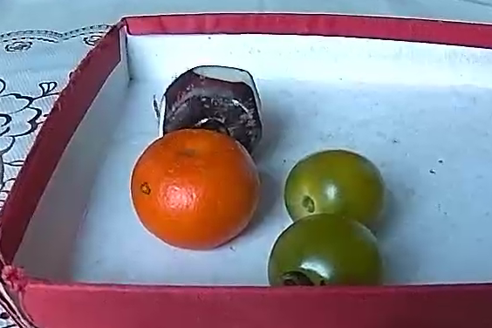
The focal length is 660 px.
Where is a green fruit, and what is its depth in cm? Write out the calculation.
Pixel: (321, 247)
Edges: (271, 249), (378, 249)
Span in pixels = 378 - 271 = 107 px
Real span ≈ 3.1 cm
Depth = focal length * real span / span in pixels = 660 * 3.1 / 107 = 19.1 cm
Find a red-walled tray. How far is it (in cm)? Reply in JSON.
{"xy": [486, 263], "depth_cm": 21.8}
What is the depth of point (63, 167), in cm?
23.8
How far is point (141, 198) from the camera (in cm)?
21.8
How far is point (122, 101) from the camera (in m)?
0.31
